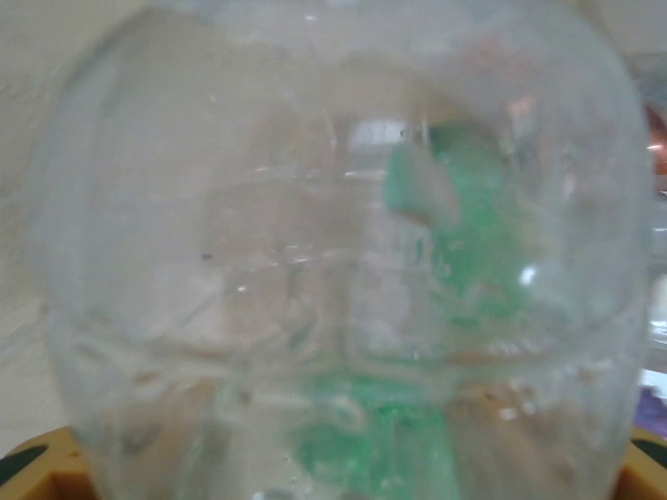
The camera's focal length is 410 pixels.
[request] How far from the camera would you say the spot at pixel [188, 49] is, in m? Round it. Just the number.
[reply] 0.33
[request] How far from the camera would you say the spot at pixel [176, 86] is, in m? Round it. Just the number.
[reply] 0.32
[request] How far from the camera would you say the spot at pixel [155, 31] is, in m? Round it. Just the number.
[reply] 0.33
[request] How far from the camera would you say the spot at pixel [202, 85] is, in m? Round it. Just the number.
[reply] 0.32
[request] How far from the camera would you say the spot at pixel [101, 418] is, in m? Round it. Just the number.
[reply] 0.25
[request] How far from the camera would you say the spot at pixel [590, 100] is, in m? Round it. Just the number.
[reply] 0.34
